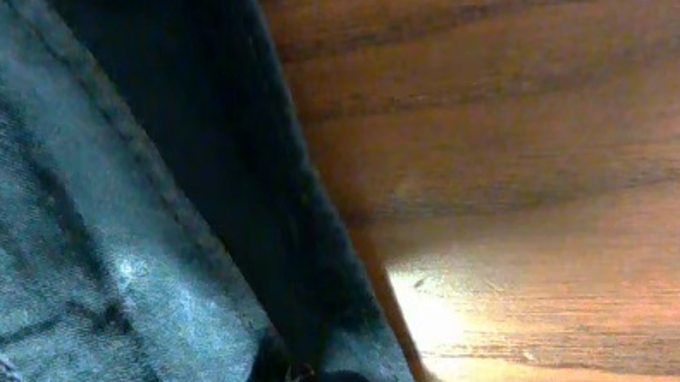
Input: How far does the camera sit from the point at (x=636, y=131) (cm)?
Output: roughly 8cm
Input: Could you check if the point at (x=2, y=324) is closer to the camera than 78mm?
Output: no
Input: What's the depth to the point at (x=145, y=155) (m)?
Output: roughly 0.08m
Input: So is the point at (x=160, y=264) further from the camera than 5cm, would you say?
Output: yes
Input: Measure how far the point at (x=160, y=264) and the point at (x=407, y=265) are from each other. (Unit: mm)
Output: roughly 41mm
